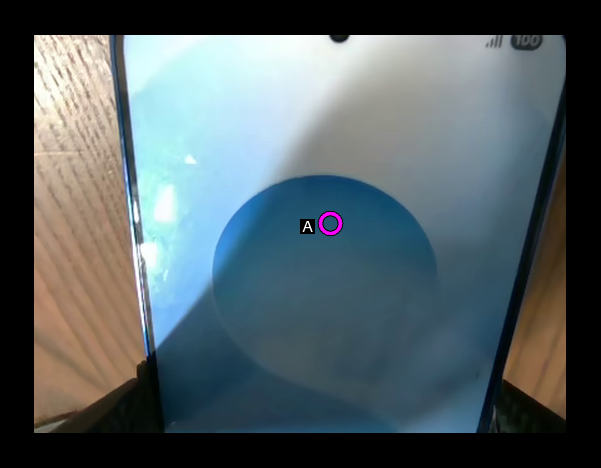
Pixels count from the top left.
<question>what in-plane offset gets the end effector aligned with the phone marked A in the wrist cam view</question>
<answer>0.3 cm to the right and 4.6 cm up</answer>
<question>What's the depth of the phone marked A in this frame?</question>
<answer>~7.4 cm</answer>
